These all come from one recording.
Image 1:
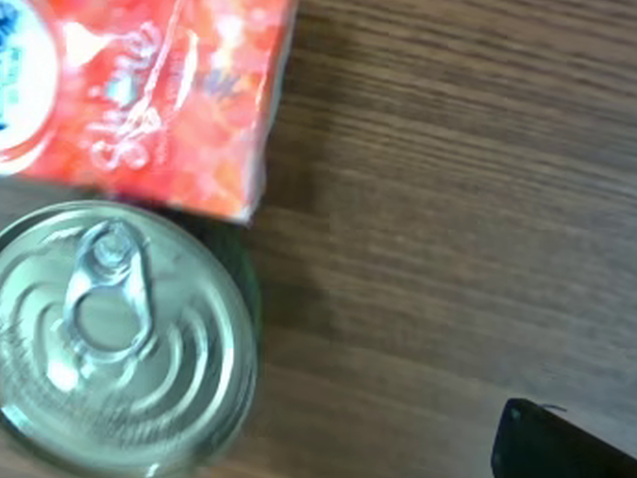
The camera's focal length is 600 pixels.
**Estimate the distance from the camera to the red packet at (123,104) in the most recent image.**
Around 12.4 cm.

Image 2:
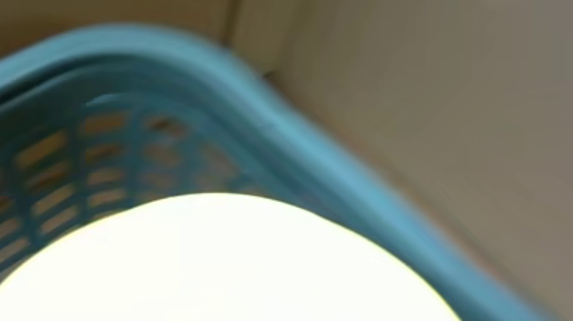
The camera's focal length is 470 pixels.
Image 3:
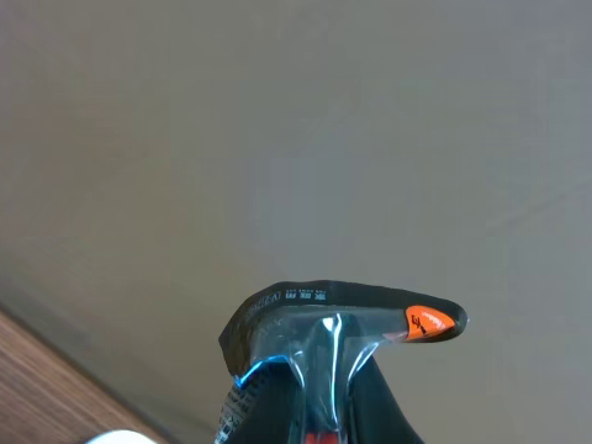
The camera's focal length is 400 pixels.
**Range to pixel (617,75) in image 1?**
Around 15.9 cm.

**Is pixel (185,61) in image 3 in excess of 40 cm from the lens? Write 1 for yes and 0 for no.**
0

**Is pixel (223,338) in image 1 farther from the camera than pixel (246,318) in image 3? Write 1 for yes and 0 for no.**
1

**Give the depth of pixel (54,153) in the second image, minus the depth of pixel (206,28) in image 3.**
4.3 cm.

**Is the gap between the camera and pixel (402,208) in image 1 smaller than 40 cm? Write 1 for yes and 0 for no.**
1

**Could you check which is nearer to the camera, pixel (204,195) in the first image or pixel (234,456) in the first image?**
Pixel (204,195) in the first image.

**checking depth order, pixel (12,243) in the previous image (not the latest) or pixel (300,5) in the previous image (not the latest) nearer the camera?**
Pixel (12,243) in the previous image (not the latest).

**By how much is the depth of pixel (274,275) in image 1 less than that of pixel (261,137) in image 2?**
5.9 cm.

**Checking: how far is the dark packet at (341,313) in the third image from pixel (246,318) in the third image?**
Around 2.5 cm.

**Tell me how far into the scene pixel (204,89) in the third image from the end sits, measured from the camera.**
Around 12.3 cm.

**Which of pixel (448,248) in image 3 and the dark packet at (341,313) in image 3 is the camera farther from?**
Pixel (448,248) in image 3.

